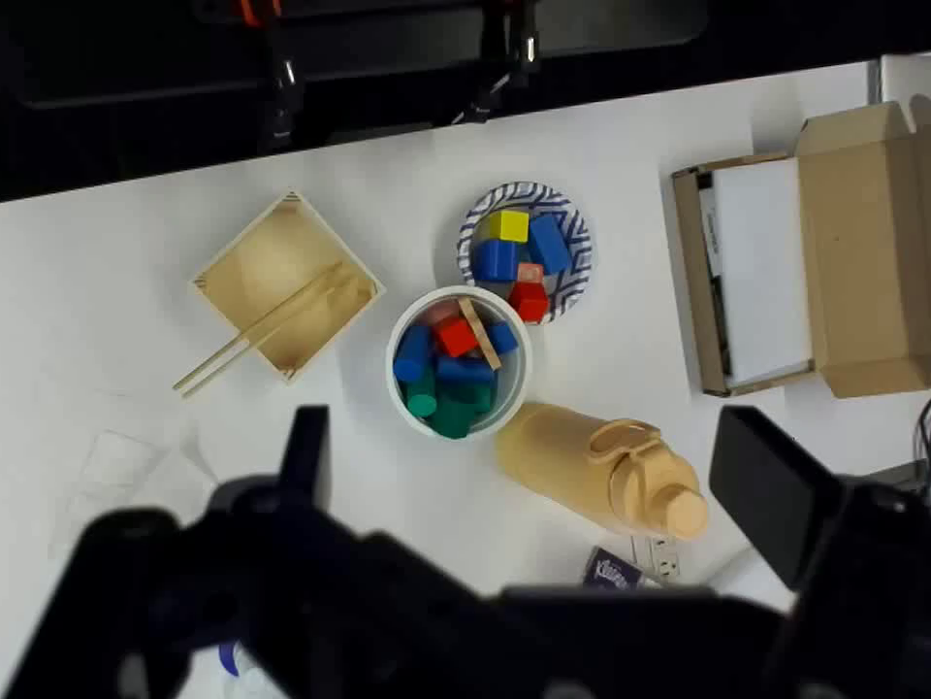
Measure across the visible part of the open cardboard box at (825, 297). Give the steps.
Real size ~ 31.3 cm
Edges: (805, 124), (837, 396)
Apparent size = sqrt((837 - 805)**2 + (396 - 124)**2) = 274 px
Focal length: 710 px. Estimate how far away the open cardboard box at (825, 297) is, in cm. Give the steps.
Depth = focal length * real size / apparent size = 710 * 31.3 / 274 = 81.1 cm
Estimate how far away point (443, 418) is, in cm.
68.9
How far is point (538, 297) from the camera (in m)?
0.722
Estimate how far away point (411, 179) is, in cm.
74.3
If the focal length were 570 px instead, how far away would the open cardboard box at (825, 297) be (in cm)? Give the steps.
Depth = focal length * real size / apparent size = 570 * 31.3 / 274 = 65.1 cm
